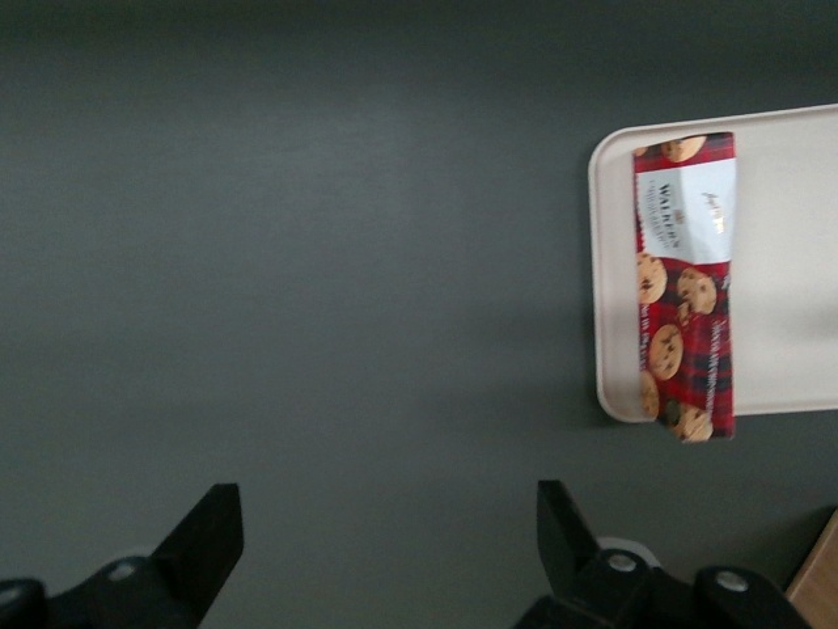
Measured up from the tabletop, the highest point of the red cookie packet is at 0.093 m.
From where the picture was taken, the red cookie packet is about 0.359 m away.
